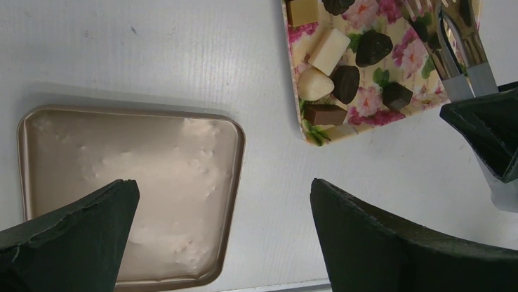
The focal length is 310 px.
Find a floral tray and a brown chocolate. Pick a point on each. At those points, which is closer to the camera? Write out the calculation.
Floral tray: pixel (405, 67), depth ≈ 31.6 cm
Brown chocolate: pixel (322, 115), depth ≈ 28.5 cm
Depths: 28.5 < 31.6
Answer: brown chocolate
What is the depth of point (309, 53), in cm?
27.9
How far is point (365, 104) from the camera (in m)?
0.318
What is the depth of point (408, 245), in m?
0.071
